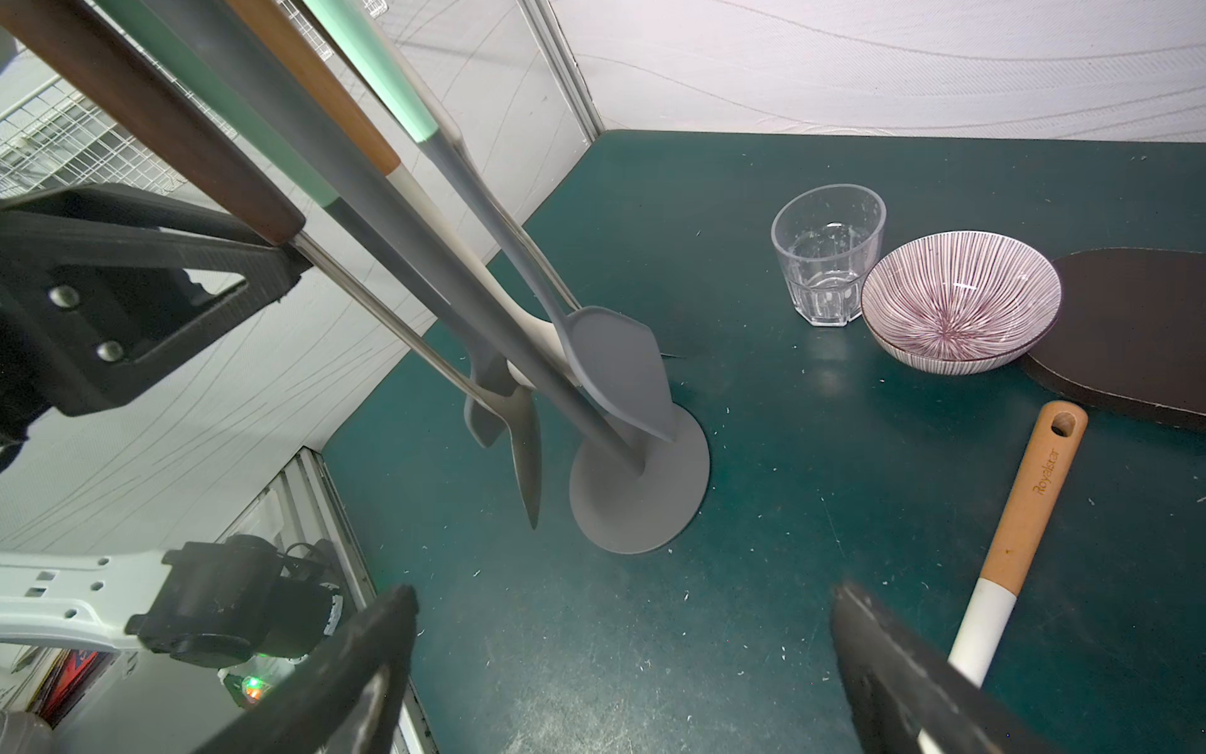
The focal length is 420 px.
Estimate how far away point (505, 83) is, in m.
0.701
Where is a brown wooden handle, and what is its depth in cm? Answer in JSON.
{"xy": [220, 174], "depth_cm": 15.3}
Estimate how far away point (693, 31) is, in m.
0.581
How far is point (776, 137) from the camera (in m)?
0.594
